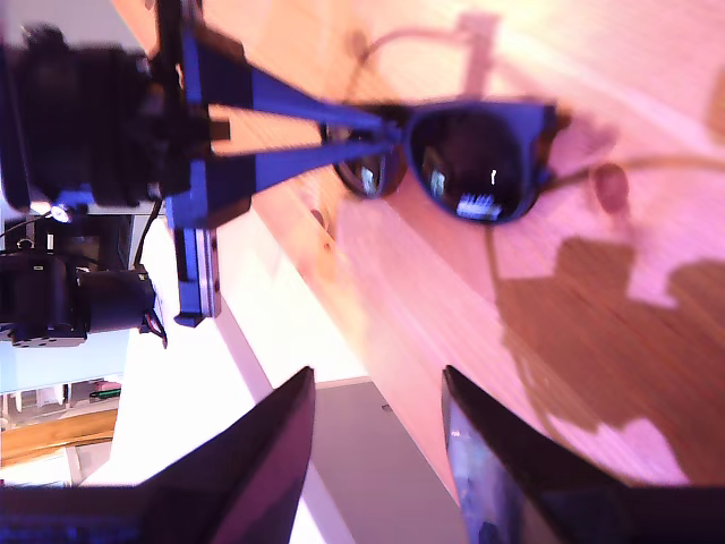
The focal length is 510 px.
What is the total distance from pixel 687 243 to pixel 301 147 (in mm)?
141

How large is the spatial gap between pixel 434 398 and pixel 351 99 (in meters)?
0.162

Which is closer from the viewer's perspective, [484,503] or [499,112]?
[484,503]

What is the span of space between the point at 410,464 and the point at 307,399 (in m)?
0.161

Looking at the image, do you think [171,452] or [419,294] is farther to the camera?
[171,452]

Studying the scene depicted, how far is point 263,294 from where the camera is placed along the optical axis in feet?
1.243

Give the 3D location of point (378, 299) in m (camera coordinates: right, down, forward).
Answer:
(0.005, 0.013, 0.269)

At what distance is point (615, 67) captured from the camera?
0.542ft

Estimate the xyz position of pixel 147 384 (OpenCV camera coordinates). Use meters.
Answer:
(-0.268, 0.133, 0.622)

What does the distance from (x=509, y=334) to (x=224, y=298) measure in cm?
30.0

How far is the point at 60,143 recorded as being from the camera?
19.2cm

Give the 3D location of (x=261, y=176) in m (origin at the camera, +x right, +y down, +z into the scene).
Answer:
(-0.045, -0.041, 0.212)

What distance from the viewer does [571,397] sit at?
18.4 cm

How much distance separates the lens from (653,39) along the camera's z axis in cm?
15.6

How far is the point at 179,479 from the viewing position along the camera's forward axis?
0.077 meters

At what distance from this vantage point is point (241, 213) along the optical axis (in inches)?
9.03

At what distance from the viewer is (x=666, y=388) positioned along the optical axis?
159mm

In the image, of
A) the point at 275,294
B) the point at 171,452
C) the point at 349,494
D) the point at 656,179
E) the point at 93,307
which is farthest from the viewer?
the point at 171,452

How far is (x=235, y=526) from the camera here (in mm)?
77

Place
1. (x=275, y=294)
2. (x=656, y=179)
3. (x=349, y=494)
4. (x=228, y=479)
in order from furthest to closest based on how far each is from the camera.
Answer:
1. (x=275, y=294)
2. (x=349, y=494)
3. (x=656, y=179)
4. (x=228, y=479)

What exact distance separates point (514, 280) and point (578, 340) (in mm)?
33

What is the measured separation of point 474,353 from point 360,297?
3.24 inches

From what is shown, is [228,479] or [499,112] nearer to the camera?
[228,479]
